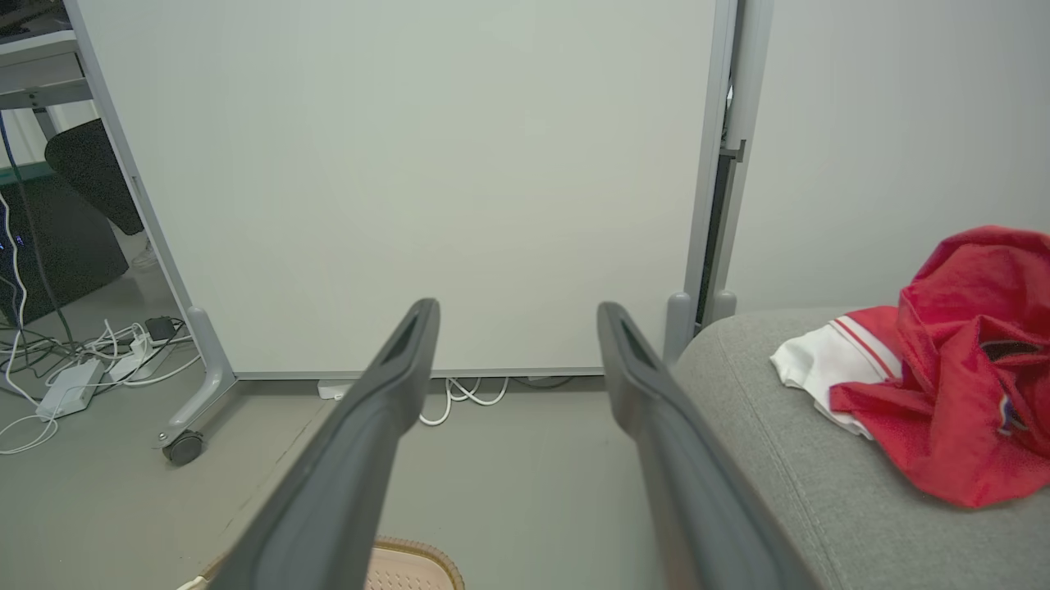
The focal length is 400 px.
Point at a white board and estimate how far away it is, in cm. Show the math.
Position in the image: (399, 152)
Edges: (144, 186), (696, 186)
Size in the image = 696 − 144 = 552 px
Physical size ≈ 96.7 cm
Depth = focal length × physical size ÷ size in the image = 400 × 96.7 ÷ 552 = 70.1 cm
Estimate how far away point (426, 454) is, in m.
0.749
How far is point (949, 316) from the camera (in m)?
0.255
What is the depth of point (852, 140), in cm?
60.4
